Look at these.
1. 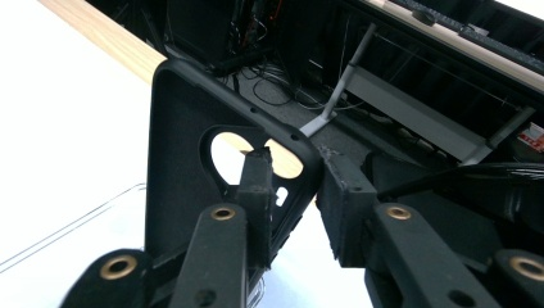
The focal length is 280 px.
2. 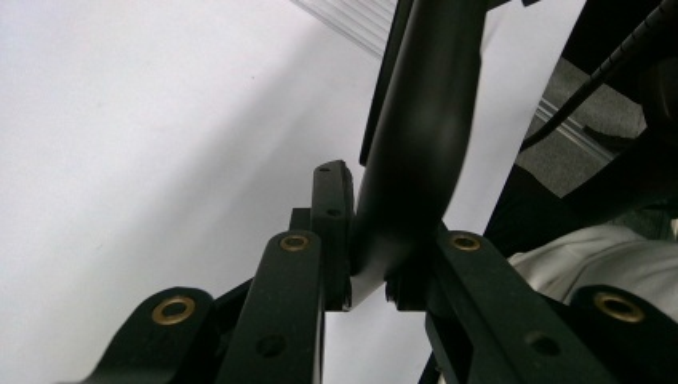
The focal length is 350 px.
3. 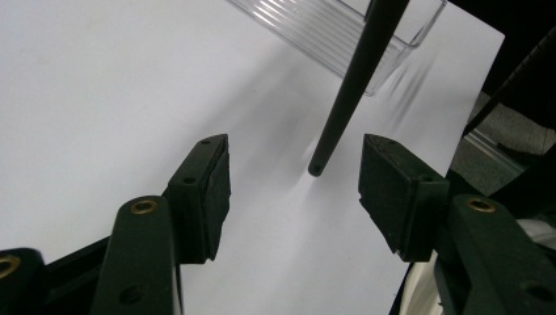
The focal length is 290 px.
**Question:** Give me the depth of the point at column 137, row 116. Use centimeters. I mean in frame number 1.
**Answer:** About 32.2 centimeters.

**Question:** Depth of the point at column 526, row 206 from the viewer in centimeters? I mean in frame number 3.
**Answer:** About 43.0 centimeters.

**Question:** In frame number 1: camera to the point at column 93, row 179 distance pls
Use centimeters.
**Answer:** About 24.7 centimeters.

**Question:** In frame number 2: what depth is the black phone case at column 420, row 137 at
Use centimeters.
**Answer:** About 5.3 centimeters.

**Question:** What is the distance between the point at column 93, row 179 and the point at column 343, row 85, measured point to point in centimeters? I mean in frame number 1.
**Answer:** About 143.4 centimeters.

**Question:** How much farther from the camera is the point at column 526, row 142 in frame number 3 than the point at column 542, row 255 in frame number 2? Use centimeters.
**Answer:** 90.5 centimeters.

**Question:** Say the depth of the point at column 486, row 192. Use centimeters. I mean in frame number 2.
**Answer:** About 26.4 centimeters.

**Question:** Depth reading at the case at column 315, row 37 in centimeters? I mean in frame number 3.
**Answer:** About 32.2 centimeters.

